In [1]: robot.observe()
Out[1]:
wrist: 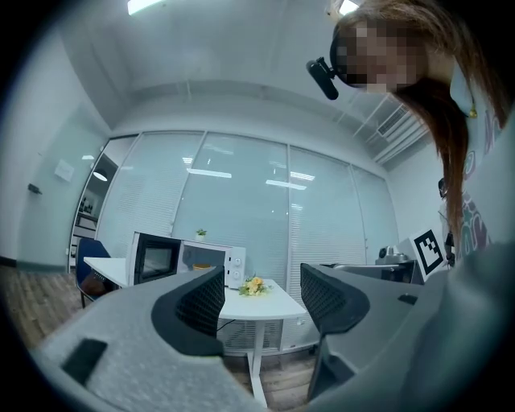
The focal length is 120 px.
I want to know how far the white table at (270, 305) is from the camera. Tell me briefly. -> Looks like 45 cm.
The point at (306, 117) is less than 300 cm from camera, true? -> yes
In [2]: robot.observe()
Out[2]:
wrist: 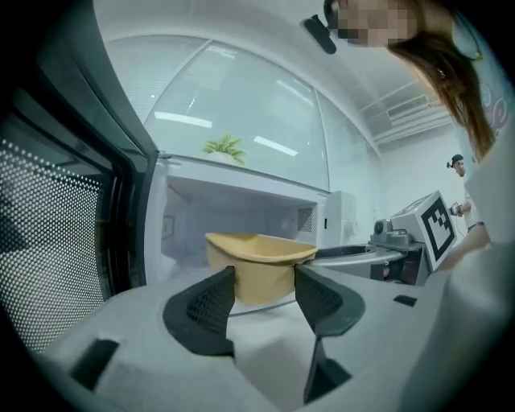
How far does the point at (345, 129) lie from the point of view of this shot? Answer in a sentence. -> It's 106 cm away.
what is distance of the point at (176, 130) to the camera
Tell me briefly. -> Roughly 39 cm from the viewpoint.
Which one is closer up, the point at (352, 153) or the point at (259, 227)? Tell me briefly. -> Closer: the point at (259, 227)
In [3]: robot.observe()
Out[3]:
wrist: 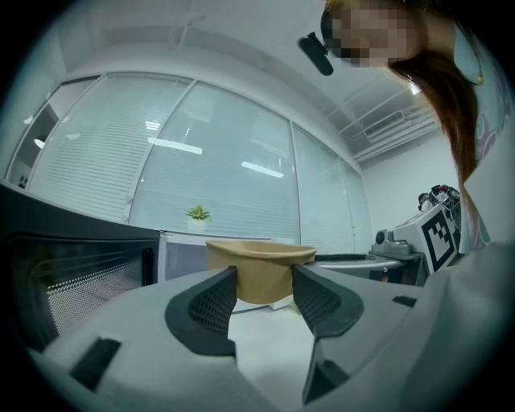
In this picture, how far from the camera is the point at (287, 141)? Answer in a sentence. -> The point at (287, 141) sits about 109 cm away.
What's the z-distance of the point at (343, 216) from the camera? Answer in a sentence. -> The point at (343, 216) sits about 131 cm away.
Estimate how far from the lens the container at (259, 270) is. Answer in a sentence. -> The container at (259, 270) sits about 9 cm away.
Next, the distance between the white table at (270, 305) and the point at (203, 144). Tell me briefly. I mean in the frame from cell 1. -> approx 160 cm
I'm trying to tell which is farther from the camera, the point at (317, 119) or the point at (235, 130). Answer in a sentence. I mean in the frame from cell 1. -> The more distant is the point at (317, 119).
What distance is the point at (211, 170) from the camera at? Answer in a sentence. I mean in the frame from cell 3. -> I'd estimate 67 cm.
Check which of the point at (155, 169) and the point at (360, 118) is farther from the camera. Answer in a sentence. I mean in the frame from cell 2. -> That's the point at (360, 118).
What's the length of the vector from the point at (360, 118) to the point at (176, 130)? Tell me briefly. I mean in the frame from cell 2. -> ~273 cm
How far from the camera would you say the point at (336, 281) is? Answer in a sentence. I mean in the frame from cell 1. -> That's 6 cm.
